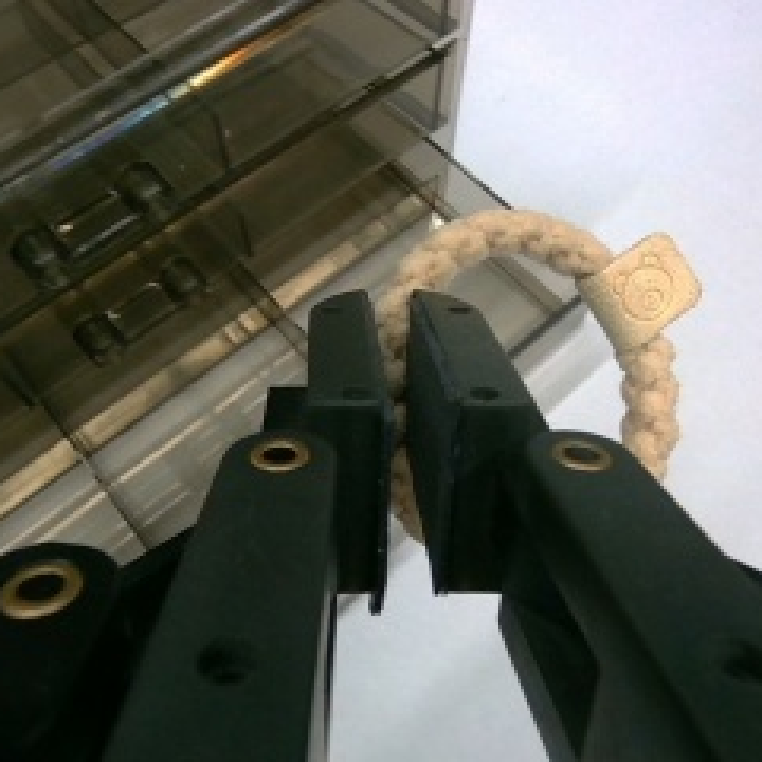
Input: Planning a pinch grasp: is the small square bear-face tag narrower than the 3 cm finger gap?
Output: yes
Input: Tell me the distance between the camera and the small square bear-face tag.
Output: Maybe 10.5 cm.
